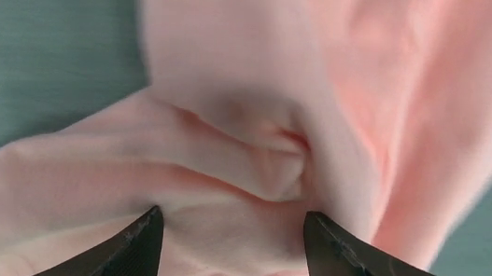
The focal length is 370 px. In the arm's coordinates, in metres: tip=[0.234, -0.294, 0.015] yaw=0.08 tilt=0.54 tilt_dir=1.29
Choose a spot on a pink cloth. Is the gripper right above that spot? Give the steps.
Pink cloth: pixel (358, 85)
Spot straight below the gripper: (236, 218)
Offset right in the picture ≈ 0.046 m
Offset up in the picture ≈ 0.052 m
Picture right, in the arm's axes = (cos(yaw), sin(yaw)) = (cos(0.08), sin(0.08)) = (0.997, 0.080)
Picture up, in the arm's axes = (-sin(yaw), cos(yaw)) = (-0.080, 0.997)
Move = offset right × picture right + offset up × picture up = 0.046 × (0.997, 0.080) + 0.052 × (-0.080, 0.997) = (0.042, 0.056) m
Goal = tip + move = (0.234, -0.294) + (0.042, 0.056) = (0.276, -0.238) m
Length of the move = √(0.042² + 0.056²) = 0.070 m
Lined up (within 0.02 m)? 0.070 ≥ 0.02, so no
